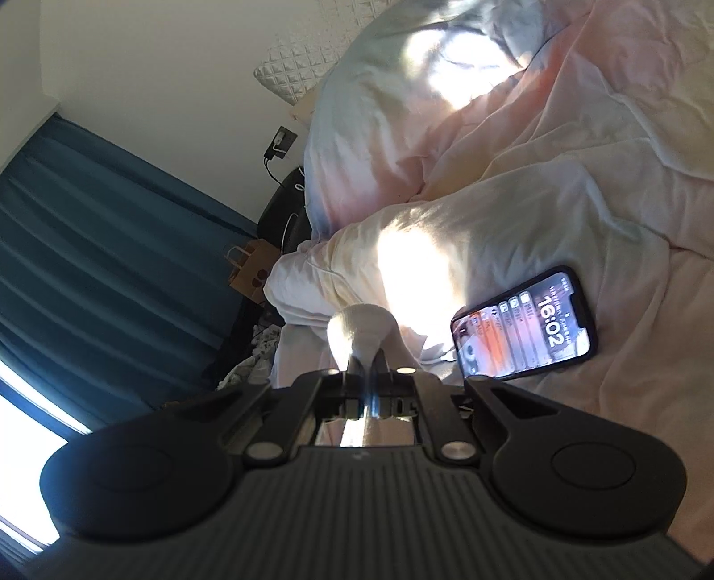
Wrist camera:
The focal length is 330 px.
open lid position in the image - Not in frame.
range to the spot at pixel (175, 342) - 56.2 in.
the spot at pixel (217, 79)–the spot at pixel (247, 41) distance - 9.4 in.
